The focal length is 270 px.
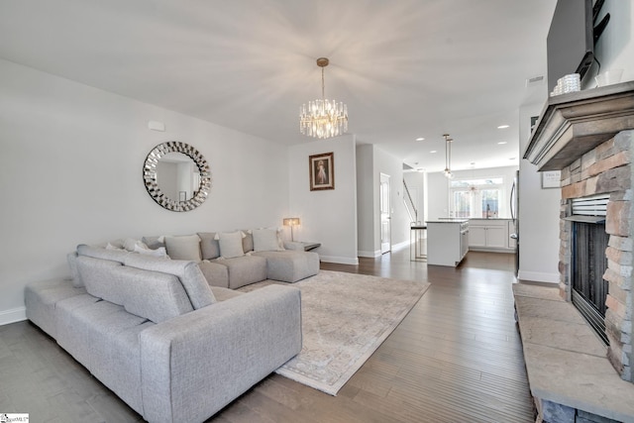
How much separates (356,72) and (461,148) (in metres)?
5.41

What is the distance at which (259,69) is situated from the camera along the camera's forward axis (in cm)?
310

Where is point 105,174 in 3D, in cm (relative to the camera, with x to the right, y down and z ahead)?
(-282, -49, 361)

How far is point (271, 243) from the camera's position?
522cm

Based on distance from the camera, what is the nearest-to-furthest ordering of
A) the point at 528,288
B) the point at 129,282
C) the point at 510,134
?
the point at 129,282 < the point at 528,288 < the point at 510,134

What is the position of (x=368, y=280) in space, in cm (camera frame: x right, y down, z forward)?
(85, 115, 450)

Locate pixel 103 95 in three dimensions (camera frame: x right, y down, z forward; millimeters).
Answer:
(-2846, -1545, 3611)

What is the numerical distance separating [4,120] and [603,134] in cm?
508

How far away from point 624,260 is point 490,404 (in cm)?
109

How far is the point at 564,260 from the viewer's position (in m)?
2.47

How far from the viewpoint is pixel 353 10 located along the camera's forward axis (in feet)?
7.16

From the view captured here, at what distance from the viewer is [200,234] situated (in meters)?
4.48

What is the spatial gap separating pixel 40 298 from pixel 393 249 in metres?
7.34

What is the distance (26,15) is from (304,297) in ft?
12.6

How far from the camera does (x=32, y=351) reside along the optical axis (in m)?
2.32

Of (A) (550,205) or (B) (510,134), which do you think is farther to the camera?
(B) (510,134)

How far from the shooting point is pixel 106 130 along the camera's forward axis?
3648 mm

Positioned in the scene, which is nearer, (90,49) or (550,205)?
(90,49)

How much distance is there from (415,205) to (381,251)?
4.97m

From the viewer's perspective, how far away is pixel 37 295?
2674 millimetres

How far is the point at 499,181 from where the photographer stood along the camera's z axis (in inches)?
424

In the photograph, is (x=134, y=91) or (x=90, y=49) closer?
(x=90, y=49)

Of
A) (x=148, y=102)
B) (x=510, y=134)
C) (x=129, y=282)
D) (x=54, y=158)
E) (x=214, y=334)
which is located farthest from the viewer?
(x=510, y=134)
